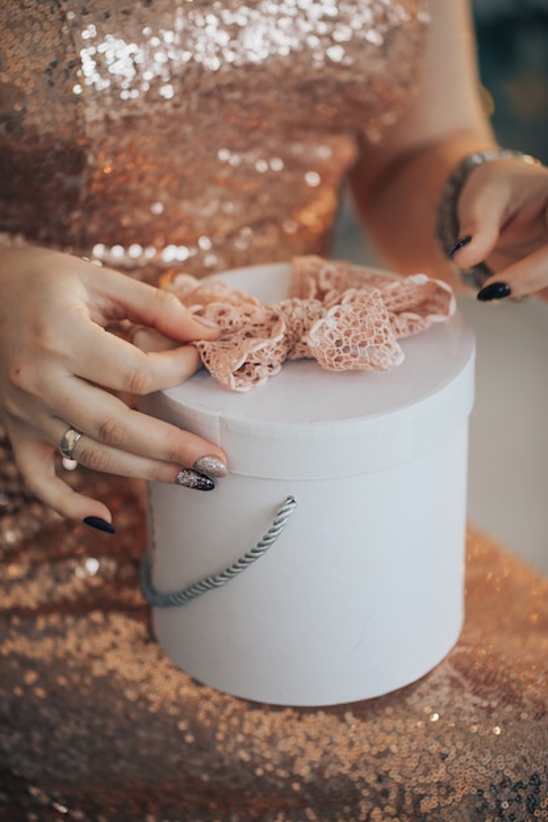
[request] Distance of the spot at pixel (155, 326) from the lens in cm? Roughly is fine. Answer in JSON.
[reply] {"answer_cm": 67}
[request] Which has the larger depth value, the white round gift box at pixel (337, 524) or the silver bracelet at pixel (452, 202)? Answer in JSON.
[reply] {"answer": "silver bracelet"}
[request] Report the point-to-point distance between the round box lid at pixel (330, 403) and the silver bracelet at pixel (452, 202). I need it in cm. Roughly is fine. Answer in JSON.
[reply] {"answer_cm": 21}
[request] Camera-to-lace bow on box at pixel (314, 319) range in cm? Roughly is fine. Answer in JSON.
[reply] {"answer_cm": 68}
